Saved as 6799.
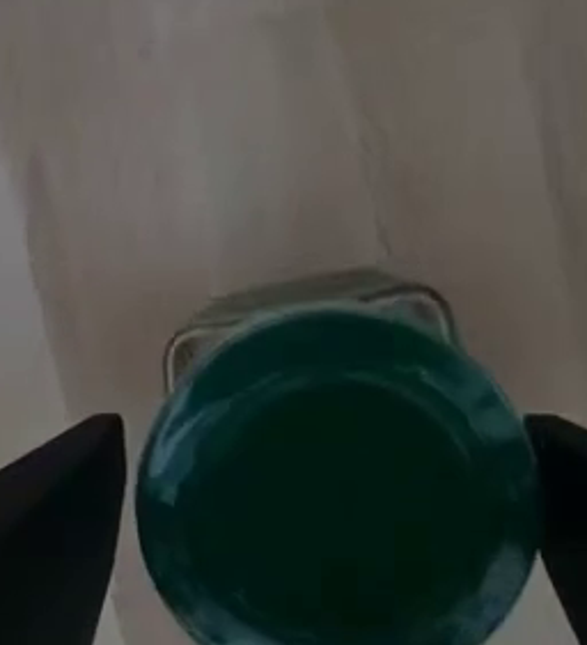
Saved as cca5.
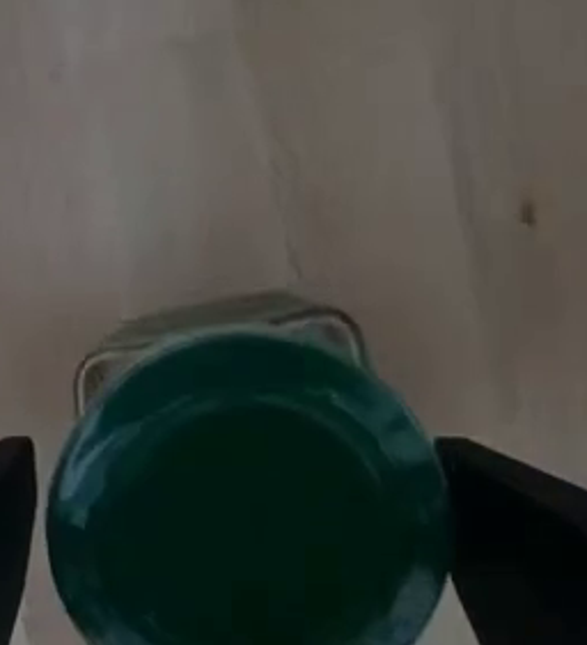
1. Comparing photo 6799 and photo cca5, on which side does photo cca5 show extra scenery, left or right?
right
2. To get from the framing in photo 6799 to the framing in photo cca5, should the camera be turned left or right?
right
